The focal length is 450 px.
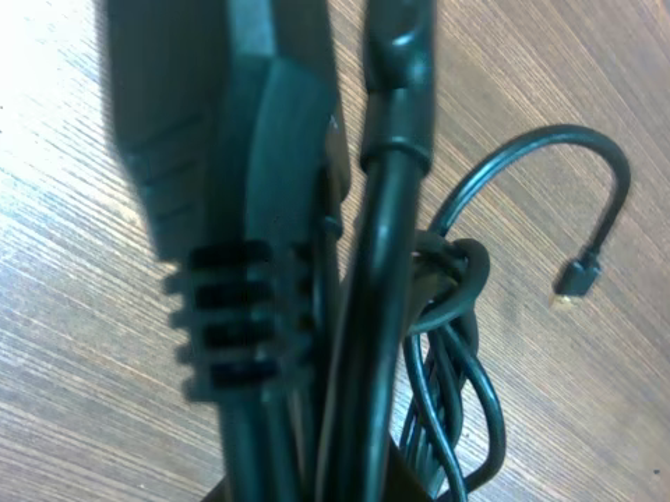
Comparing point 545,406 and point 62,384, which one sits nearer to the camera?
point 62,384

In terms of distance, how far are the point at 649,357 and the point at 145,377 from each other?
1.233 feet

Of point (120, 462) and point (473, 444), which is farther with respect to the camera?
point (473, 444)

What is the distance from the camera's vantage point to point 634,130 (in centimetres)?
35.5

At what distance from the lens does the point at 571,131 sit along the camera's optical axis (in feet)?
1.06

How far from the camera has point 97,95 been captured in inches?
7.75

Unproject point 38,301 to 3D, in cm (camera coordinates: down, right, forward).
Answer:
(2.2, -12.6, 18.8)

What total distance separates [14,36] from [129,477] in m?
0.20

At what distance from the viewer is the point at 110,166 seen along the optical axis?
199 millimetres

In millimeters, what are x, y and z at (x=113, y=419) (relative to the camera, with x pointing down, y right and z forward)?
(76, -100, 200)

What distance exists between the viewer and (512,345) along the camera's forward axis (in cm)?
30.1

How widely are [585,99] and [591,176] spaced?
0.183 ft

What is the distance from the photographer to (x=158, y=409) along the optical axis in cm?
20.8

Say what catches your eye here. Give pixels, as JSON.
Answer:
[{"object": "knot", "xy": [445, 272]}]

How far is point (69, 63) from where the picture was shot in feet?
0.63

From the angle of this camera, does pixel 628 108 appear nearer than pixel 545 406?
No

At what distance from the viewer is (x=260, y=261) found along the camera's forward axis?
52 millimetres

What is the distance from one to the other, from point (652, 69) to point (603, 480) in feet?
1.06
